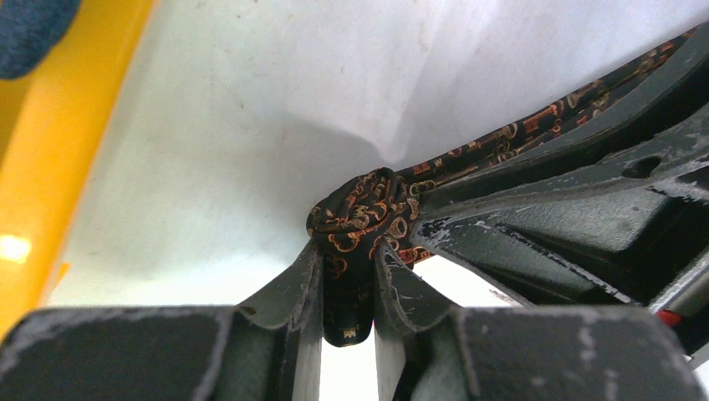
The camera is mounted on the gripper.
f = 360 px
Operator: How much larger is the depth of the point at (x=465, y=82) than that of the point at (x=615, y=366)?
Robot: approximately 13.8 centimeters
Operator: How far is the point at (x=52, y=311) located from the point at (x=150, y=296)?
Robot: approximately 11.5 centimeters
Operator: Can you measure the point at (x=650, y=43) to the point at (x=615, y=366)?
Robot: approximately 26.4 centimeters
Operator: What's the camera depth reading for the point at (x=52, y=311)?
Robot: approximately 3.5 centimeters
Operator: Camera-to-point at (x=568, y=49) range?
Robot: approximately 19.0 centimeters
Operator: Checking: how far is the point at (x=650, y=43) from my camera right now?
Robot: approximately 21.5 centimeters
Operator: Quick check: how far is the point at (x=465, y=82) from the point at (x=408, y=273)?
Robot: approximately 10.9 centimeters
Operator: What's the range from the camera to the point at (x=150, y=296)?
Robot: approximately 13.6 centimeters
